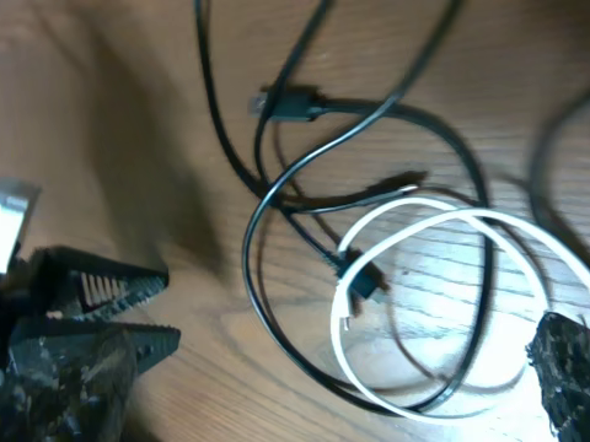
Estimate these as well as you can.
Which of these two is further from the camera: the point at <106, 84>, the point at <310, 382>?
the point at <106, 84>
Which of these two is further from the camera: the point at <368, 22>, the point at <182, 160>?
the point at <182, 160>
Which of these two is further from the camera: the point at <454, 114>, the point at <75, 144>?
the point at <75, 144>
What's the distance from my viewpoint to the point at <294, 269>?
0.231 metres
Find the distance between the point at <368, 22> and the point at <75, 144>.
0.282 metres
